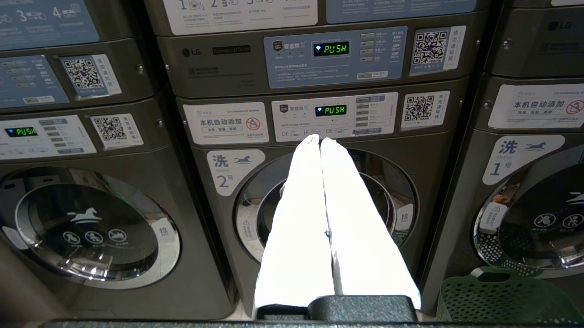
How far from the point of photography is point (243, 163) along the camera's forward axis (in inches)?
30.49

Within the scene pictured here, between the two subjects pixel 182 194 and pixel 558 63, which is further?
pixel 182 194

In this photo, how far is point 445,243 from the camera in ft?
3.162

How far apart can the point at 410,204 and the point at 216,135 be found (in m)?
0.576

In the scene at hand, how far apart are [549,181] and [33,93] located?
1.271 meters

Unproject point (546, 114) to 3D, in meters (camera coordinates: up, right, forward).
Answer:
(0.118, 0.570, 0.664)

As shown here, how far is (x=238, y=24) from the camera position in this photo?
1.882 ft

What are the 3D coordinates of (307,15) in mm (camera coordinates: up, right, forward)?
(287, 29, 562)

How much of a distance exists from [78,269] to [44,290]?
27.0 centimetres

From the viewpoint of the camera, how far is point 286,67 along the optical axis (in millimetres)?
622

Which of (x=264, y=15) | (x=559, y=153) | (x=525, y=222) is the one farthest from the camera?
(x=525, y=222)

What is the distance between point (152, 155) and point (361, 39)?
22.66 inches

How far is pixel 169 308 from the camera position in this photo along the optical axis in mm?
1187

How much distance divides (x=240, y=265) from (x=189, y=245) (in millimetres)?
188

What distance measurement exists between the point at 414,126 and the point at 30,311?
5.388ft

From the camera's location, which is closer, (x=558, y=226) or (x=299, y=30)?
(x=299, y=30)

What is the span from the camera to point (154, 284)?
42.84 inches

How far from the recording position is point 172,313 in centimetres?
120.2

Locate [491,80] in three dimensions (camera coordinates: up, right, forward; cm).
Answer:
(19.2, 44.1, 65.5)

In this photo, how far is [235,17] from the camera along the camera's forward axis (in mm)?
566

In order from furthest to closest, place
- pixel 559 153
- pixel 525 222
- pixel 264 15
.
pixel 525 222 > pixel 559 153 > pixel 264 15

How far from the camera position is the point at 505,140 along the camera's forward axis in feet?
2.336

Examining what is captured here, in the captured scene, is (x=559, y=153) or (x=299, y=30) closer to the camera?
(x=299, y=30)
